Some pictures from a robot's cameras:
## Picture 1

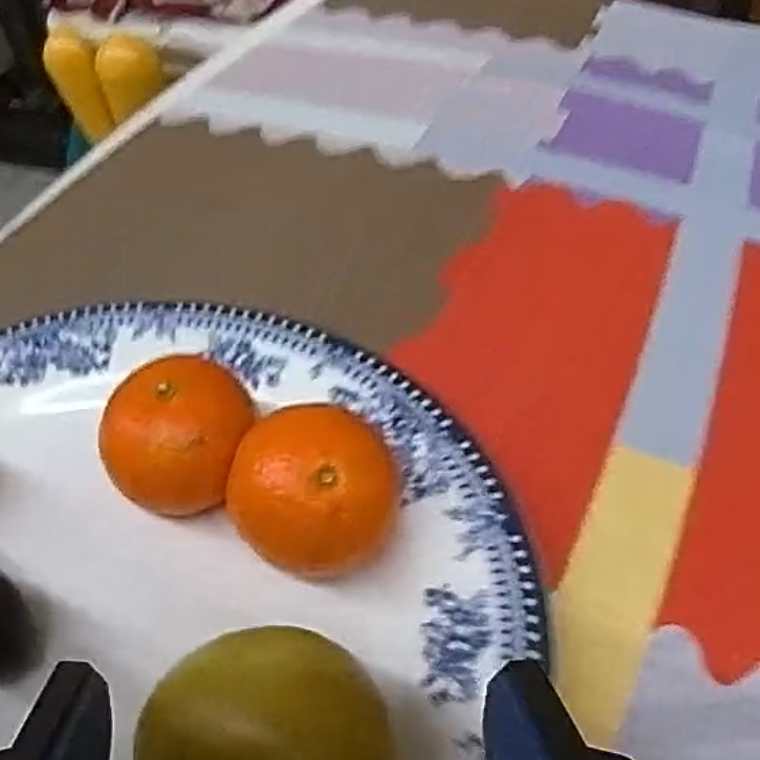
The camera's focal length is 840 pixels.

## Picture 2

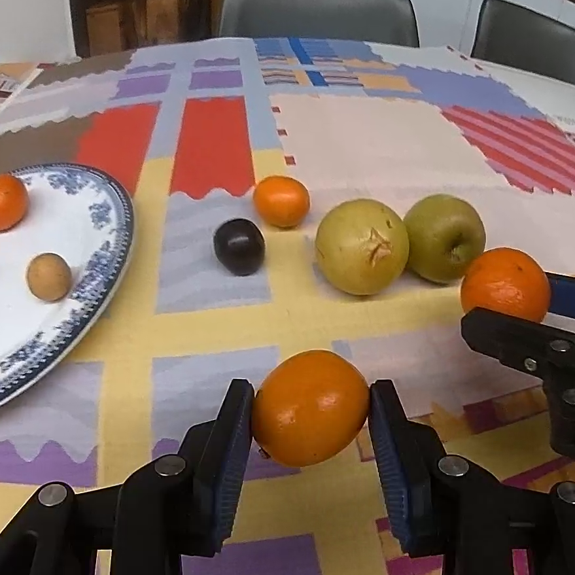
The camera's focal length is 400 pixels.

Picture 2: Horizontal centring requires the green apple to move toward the left.
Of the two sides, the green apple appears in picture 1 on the left.
